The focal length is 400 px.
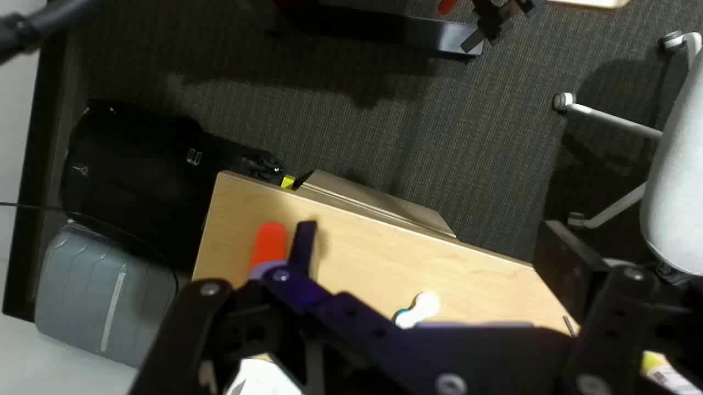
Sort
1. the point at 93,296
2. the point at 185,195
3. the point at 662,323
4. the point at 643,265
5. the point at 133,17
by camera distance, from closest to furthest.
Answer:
1. the point at 662,323
2. the point at 185,195
3. the point at 93,296
4. the point at 133,17
5. the point at 643,265

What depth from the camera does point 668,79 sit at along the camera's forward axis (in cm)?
123.6

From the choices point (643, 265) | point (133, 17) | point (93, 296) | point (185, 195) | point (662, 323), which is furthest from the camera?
point (643, 265)

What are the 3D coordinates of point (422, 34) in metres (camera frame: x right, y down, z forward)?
(0.199, -0.477, 1.170)

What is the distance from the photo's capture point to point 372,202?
89.3 cm

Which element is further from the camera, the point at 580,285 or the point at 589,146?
the point at 589,146

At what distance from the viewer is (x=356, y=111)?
125.4cm

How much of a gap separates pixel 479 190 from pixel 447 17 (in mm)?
537

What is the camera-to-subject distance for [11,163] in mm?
1149

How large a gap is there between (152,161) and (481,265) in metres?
0.885

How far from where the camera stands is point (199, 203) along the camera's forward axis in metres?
1.063

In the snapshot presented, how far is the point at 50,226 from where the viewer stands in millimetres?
1301

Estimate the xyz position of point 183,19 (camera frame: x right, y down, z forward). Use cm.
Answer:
(-51.1, -54.1, 121.5)

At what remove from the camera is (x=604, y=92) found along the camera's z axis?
4.093 ft

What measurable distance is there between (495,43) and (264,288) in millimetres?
1181

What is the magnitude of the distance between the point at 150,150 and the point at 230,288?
1.065m

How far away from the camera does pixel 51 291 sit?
1.132 metres

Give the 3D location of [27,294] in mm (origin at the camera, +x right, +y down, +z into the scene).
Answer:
(-1062, 314, 1316)

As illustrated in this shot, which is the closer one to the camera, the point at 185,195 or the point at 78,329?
the point at 185,195

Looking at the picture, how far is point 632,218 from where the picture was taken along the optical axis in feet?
4.360

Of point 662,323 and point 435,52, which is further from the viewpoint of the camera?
point 435,52

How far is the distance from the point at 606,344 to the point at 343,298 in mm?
57

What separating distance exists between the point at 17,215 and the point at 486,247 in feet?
4.836
